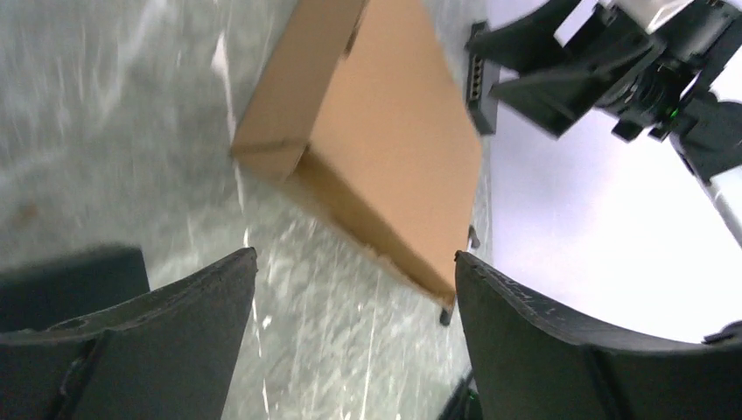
1. Along the line the hand is pointing, how far ahead of the fingertips does the cardboard at pixel <356, 133> lie in cm?
9.5
